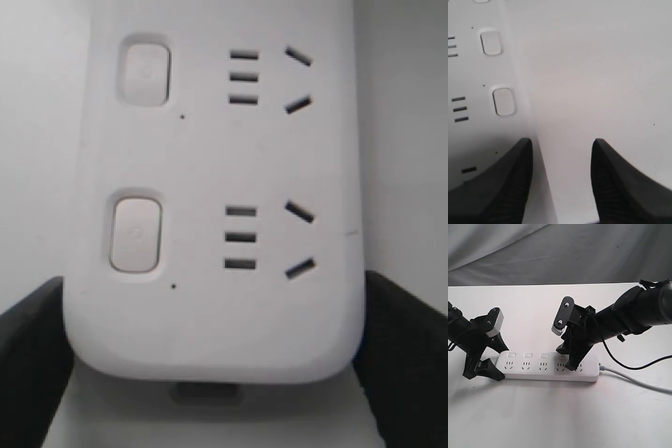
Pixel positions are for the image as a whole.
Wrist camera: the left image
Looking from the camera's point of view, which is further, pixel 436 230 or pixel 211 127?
pixel 436 230

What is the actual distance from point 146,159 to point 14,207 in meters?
0.05

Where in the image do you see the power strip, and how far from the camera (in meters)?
(218, 169), 0.108 meters

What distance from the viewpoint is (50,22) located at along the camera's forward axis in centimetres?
14.4

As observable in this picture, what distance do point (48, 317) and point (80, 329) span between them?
1.1 cm

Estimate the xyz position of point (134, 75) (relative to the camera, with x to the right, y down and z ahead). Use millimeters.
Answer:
(-22, -37, 112)

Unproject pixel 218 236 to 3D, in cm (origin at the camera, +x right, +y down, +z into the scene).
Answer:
(-0.1, 0.3, 10.4)

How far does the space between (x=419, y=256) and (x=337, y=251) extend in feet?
0.17

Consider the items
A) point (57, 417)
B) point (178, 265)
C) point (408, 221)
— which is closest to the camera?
point (178, 265)

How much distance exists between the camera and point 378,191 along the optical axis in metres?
0.15

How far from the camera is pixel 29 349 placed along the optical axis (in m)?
0.10

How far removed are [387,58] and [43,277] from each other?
13.0 cm

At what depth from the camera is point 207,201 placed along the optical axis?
0.10 meters

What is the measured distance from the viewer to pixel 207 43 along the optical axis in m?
0.12

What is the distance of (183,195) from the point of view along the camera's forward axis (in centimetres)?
10.5

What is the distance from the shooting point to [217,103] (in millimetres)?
112

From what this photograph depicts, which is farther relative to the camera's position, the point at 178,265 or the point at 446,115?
the point at 446,115

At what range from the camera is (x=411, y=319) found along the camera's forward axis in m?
0.09
